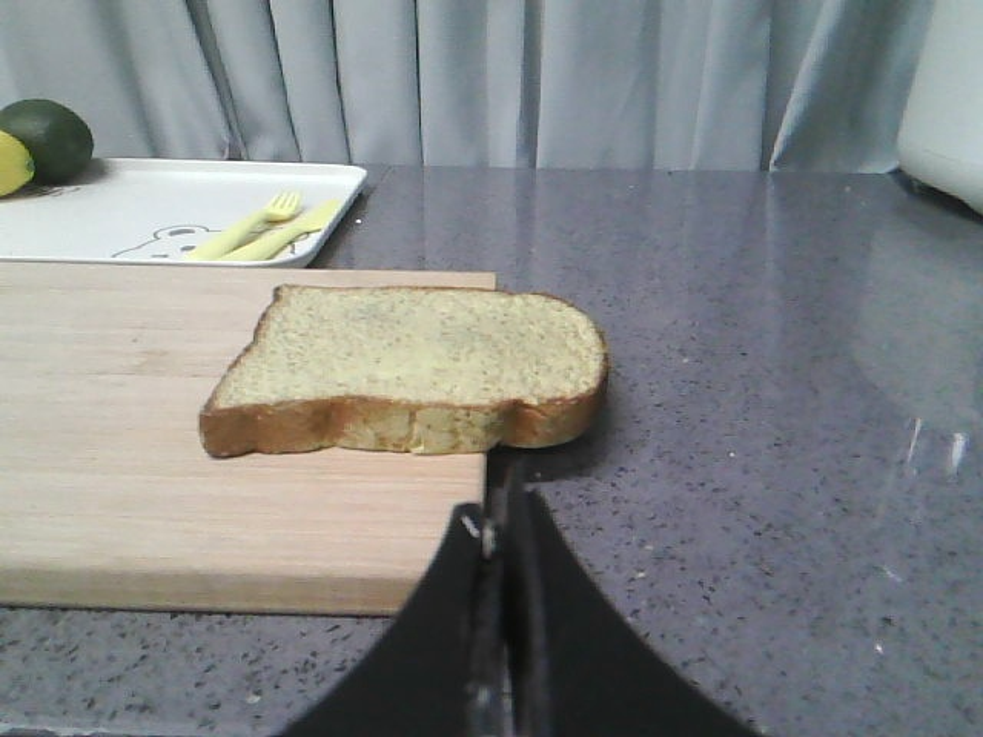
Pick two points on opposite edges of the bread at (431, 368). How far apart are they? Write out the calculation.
Actual span ≈ 13.9 cm
Edge pixels: (227, 371), (608, 366)
Apparent span = √((608 - 227)² + (371 - 366)²) = 381 px
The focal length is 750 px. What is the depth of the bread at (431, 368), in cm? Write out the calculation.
Distance from the camera = focal length × actual span / apparent span = 750 × 13.9 / 381 = 27.4 cm
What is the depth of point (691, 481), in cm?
27.1
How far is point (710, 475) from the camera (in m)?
0.275
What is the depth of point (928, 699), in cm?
18.9
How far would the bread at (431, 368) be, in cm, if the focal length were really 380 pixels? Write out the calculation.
Distance from the camera = focal length × actual span / apparent span = 380 × 13.9 / 381 = 13.9 cm
